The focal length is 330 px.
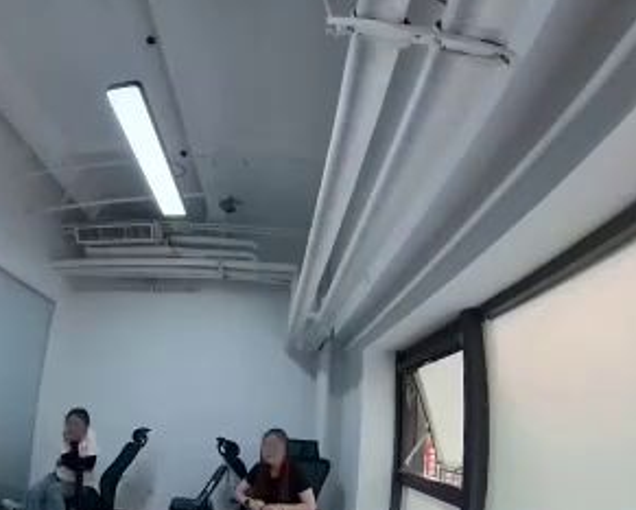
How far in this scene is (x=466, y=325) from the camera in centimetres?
162.7

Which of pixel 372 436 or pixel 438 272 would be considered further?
pixel 372 436

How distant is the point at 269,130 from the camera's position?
2632 mm

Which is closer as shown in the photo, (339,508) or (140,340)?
(339,508)

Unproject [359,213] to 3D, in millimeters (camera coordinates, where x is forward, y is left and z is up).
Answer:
(2519, -297, 299)

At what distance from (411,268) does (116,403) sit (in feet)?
10.024

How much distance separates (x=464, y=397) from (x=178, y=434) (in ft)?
8.793

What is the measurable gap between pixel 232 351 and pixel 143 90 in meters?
2.493

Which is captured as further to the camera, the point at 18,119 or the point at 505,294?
the point at 18,119

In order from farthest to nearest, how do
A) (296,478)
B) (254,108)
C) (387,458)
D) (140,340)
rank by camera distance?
1. (140,340)
2. (254,108)
3. (387,458)
4. (296,478)

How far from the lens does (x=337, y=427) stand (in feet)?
9.153

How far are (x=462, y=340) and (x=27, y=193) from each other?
3964mm

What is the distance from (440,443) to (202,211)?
3003 mm

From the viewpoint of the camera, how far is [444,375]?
1966 mm

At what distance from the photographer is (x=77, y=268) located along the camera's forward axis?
3.064 meters

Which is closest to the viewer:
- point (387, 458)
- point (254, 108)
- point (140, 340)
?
point (387, 458)

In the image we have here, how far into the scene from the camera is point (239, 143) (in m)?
2.723

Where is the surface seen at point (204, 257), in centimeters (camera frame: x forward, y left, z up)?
(329.6, 113.2, 1.5)

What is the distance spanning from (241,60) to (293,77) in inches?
13.80

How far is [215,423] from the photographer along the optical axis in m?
2.871

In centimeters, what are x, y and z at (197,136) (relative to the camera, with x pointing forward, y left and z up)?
(260.0, 89.6, 97.5)

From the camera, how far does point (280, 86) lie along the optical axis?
2317 mm

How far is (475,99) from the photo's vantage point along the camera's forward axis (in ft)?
2.982
